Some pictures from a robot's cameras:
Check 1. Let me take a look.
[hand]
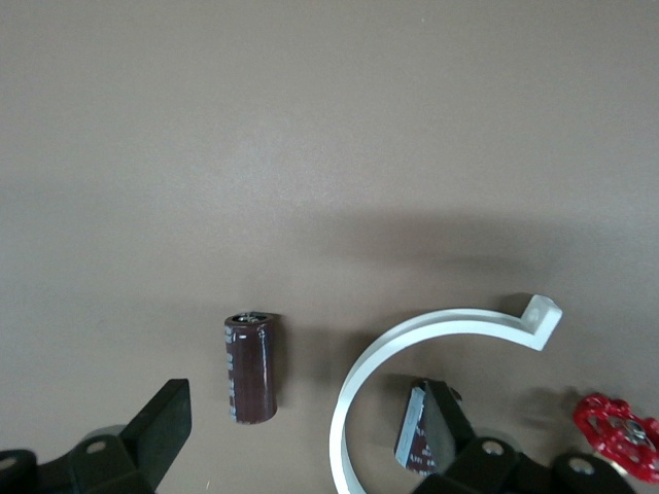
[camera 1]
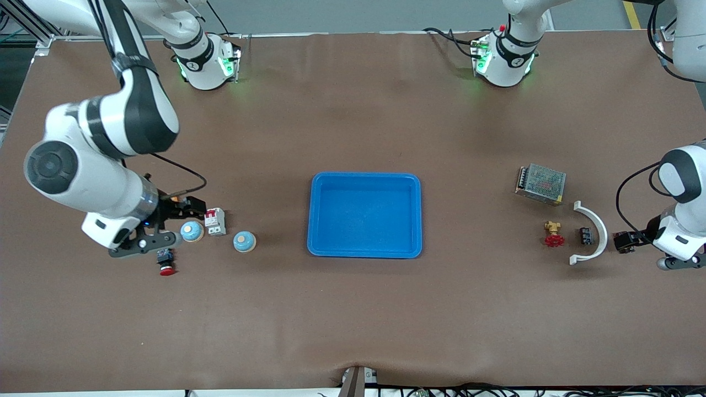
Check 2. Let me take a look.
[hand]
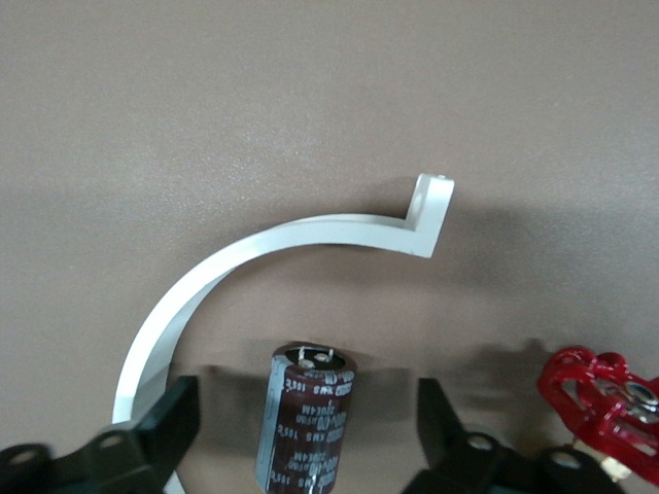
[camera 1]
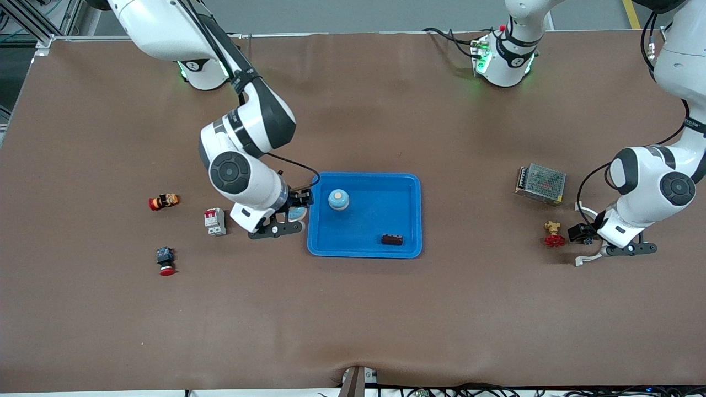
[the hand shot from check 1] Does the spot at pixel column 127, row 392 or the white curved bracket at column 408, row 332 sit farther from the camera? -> spot at pixel column 127, row 392
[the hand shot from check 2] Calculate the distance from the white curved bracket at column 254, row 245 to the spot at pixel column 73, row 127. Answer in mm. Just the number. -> 92
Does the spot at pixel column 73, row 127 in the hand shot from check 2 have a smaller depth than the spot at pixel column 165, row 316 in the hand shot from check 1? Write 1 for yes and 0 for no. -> 1
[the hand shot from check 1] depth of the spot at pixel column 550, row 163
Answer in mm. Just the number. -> 231
